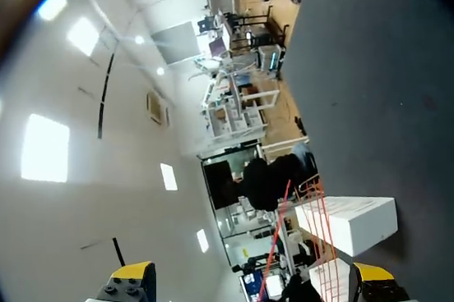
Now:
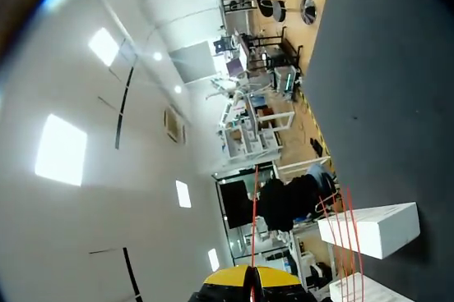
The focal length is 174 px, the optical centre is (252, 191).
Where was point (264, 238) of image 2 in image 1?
[251, 217]
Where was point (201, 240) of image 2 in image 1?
[187, 222]
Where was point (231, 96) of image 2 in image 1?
[214, 76]
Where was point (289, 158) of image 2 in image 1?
[274, 137]
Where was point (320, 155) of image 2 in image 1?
[304, 134]
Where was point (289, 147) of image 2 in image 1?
[273, 125]
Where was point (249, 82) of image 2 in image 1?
[233, 61]
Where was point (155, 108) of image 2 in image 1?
[138, 93]
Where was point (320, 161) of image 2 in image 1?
[304, 140]
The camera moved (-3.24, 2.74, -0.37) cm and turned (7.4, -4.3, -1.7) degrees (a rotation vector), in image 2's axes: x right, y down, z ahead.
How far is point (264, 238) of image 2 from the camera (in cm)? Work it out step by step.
In image 1: (251, 217)
Lens distortion: small
With the camera's turn undone = (251, 217) rotated by (-7.4, 4.3, 1.7) degrees = (263, 241)
Parallax in y = 241 − 238 = 3 px, too small to triangulate
Depth by eye ≈ 342.5 cm
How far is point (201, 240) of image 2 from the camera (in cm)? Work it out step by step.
In image 1: (187, 222)
Lens distortion: small
With the camera's turn undone = (187, 222) rotated by (-7.4, 4.3, 1.7) degrees = (199, 243)
Parallax in y = 243 − 240 = 3 px, too small to triangulate
Depth by eye ≈ 413.0 cm
